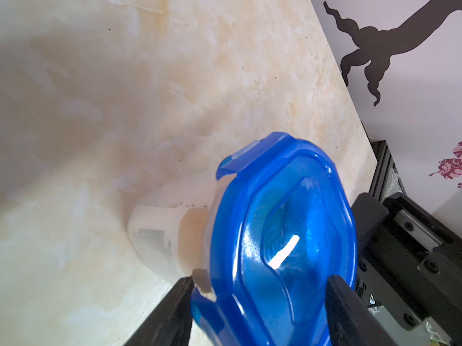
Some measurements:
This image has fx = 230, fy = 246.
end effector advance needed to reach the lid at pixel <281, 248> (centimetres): 1.3
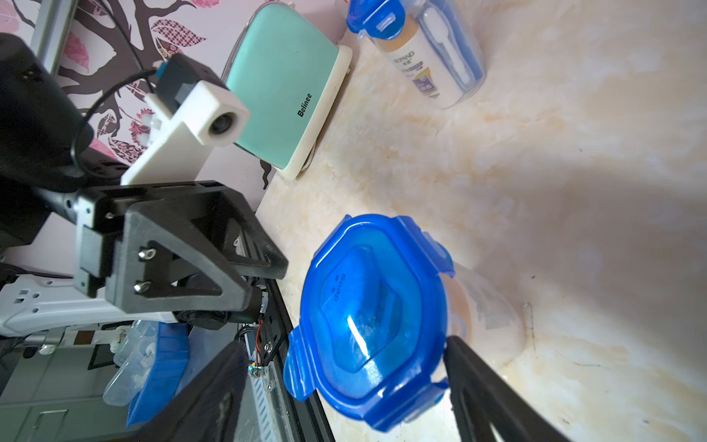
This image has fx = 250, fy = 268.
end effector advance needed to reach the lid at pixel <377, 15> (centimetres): 18.9
